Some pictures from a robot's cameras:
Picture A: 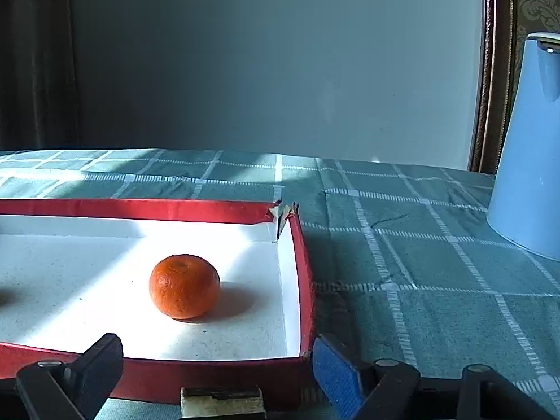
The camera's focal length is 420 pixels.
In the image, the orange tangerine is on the left.
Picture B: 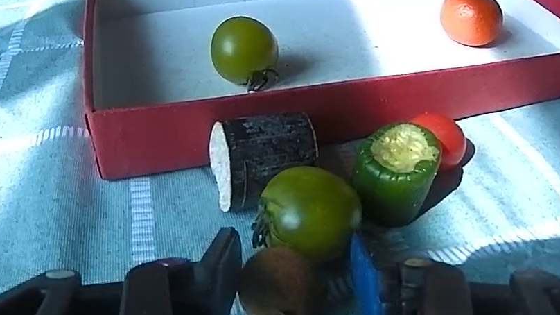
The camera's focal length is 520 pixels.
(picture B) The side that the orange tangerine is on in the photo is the right.
